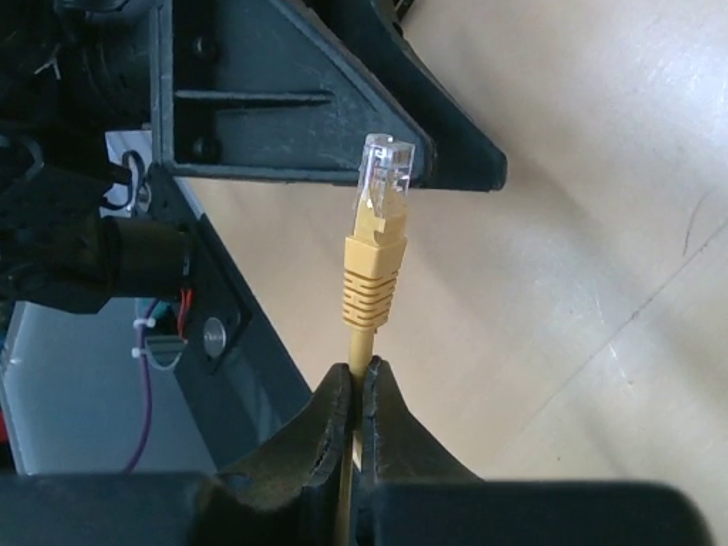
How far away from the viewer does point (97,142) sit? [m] 0.281 meters.
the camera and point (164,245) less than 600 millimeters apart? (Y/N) Y.
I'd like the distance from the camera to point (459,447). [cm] 27.4 centimeters.
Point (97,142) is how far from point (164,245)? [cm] 15.2 centimeters.
